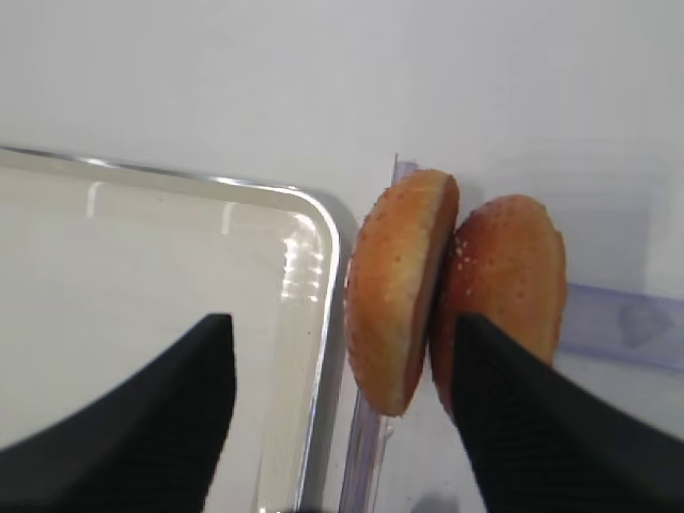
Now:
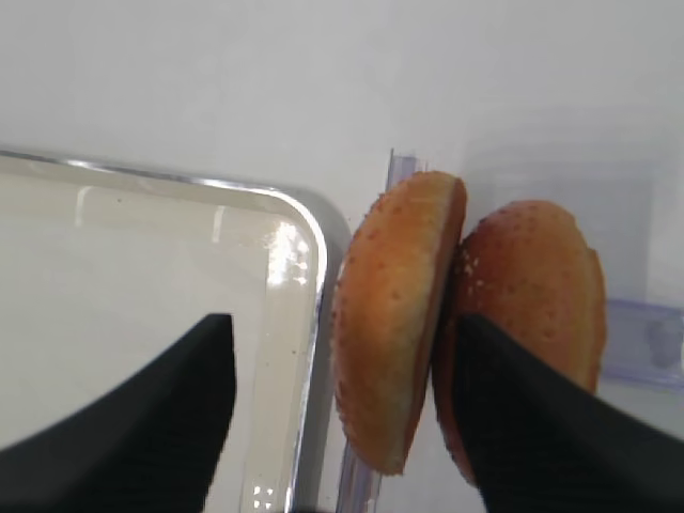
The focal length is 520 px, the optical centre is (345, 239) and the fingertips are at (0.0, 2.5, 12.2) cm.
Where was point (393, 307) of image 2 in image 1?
[396, 269]
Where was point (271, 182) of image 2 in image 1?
[289, 182]
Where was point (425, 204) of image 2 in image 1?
[422, 192]
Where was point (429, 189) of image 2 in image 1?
[425, 182]
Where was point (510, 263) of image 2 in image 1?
[491, 242]
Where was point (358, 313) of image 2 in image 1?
[368, 276]
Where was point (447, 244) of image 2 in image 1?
[441, 227]
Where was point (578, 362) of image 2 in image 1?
[544, 316]
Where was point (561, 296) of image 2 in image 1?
[530, 266]
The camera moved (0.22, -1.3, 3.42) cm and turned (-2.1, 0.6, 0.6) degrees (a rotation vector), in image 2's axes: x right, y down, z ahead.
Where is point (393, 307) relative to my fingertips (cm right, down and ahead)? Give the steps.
Same point in image 1: (396, 269)
Lens distortion: small
With the camera's turn undone = (396, 269) rotated by (2.1, -0.6, -0.6) degrees = (391, 249)
Parallax in y = 249 - 307 = -58 px
Pixels from centre = 249 - 239 = 10 px
Depth = (focal length × move down - pixels from centre × move ahead) / parallax = (520 × (-1.3) - 10 × 3.42) / (-58) = (-676 - 34.2) / (-58) = -710.2 / (-58) = 12.2 cm
Right of the camera = (x - centre x) × depth / focal length = (393 - 345) × 12.2 / 520 = 1.1 cm
Down from the camera = (y - centre y) × depth / focal length = (307 - 239) × 12.2 / 520 = 1.6 cm
From the fingertips = (right, down, depth) - fingertips = (1.1, 1.6, 12.2) - (0.0, 2.5, 12.2) = (1.1, -0.9, 0.0) cm
Would the fingertips close on that exact spot? yes
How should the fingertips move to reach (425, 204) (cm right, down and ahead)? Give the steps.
Same point in image 1: (422, 192)
Lens distortion: small
With the camera's turn undone = (422, 192) rotated by (2.1, -0.6, -0.6) degrees = (416, 172)
Parallax in y = 172 - 204 = -32 px
Pixels from centre = 172 - 239 = -67 px
Depth = (focal length × move down - pixels from centre × move ahead) / parallax = (520 × (-1.3) - (-67) × 3.42) / (-32) = (-676 - (-229.14)) / (-32) = -446.86 / (-32) = 14.0 cm
Right of the camera = (x - centre x) × depth / focal length = (425 - 345) × 14.0 / 520 = 2.2 cm
Down from the camera = (y - centre y) × depth / focal length = (204 - 239) × 14.0 / 520 = -0.9 cm
From the fingertips = (right, down, depth) - fingertips = (2.2, -0.9, 14.0) - (0.0, 2.5, 12.2) = (2.2, -3.4, 1.8) cm
Would the fingertips close on that exact spot? no
